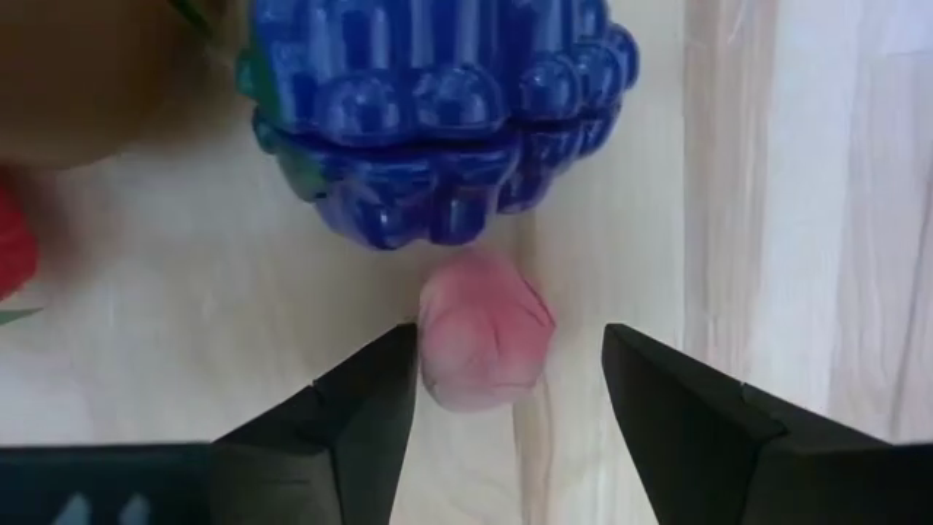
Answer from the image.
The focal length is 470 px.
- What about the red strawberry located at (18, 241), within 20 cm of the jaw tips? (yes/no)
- yes
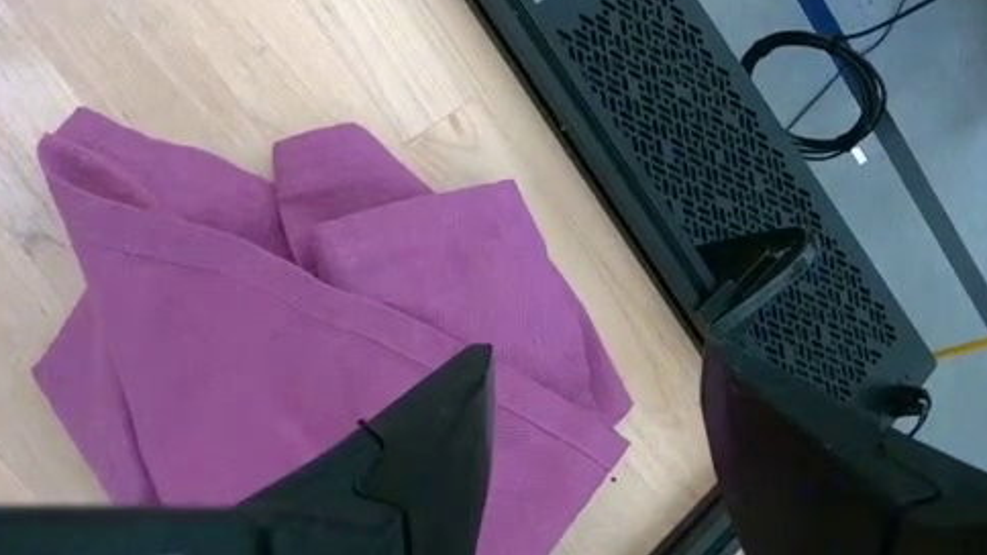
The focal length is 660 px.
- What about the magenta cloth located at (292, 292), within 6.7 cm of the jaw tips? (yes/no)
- no
